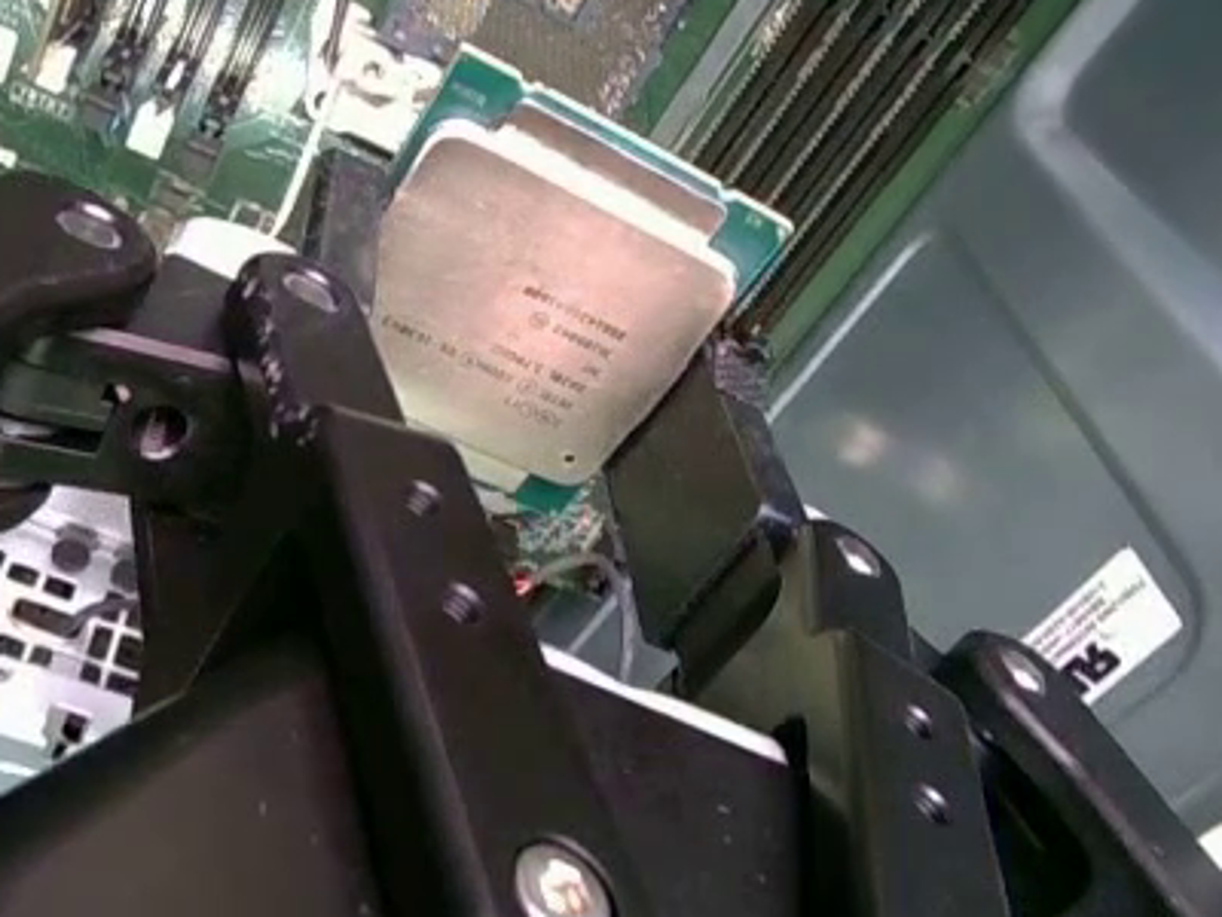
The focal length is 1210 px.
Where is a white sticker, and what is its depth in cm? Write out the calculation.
Pixel: (1119, 618)
Endpoints: (1075, 591), (1140, 664)
Size in pixels = sqrt((1140 - 1075)**2 + (664 - 591)**2) = 98 px
Actual size ~ 1.4 cm
Distance = focal length * actual size / size in pixels = 1210 * 1.4 / 98 = 17.3 cm
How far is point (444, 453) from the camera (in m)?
0.094
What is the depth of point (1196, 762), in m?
0.149
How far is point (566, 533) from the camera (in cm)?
30.7
